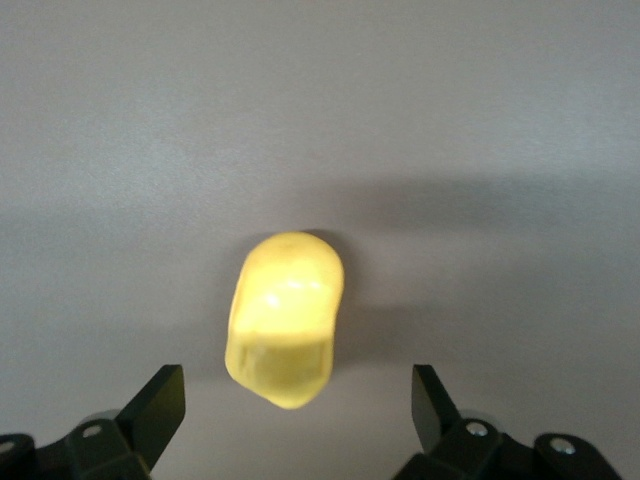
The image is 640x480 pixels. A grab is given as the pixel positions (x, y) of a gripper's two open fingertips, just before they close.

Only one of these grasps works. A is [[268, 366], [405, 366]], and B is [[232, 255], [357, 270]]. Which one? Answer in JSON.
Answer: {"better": "B", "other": "finger_hits_object"}

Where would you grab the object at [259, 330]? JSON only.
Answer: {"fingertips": [[217, 302], [355, 318]]}

